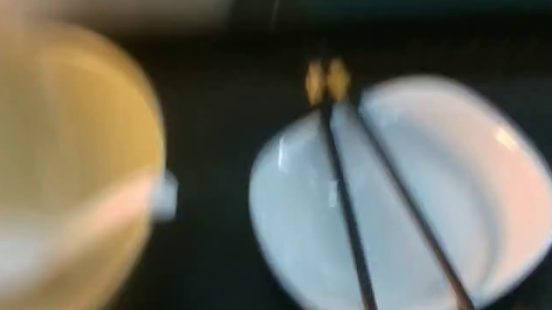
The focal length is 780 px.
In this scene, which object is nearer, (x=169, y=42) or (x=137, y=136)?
(x=137, y=136)

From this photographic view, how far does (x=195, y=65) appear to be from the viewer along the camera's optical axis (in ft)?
1.468

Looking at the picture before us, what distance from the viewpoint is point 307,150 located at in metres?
0.374

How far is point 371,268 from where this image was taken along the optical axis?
13.65 inches

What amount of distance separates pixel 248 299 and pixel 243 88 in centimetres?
12.5

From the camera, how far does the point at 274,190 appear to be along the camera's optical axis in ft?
1.190

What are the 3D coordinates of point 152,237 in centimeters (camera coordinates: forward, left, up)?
(38.8, 6.1, -4.1)

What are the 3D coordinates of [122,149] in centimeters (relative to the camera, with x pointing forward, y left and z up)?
(34.8, 6.9, 0.3)

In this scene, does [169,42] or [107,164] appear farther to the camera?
[169,42]

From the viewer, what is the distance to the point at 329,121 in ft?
1.271

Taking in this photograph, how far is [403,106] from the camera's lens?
37.3 centimetres

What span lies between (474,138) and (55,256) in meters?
0.201

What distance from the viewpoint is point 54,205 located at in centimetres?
38.5

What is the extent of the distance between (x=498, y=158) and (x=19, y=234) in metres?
0.231

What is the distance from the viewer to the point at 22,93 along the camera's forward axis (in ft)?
1.278

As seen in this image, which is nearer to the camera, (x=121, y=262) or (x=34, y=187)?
(x=121, y=262)

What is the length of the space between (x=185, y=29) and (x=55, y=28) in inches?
3.20

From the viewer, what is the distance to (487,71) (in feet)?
1.330

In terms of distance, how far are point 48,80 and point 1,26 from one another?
4.80 inches

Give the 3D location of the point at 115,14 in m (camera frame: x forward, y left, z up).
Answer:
(0.455, 0.093, 0.082)

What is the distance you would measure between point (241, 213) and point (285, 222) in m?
0.038
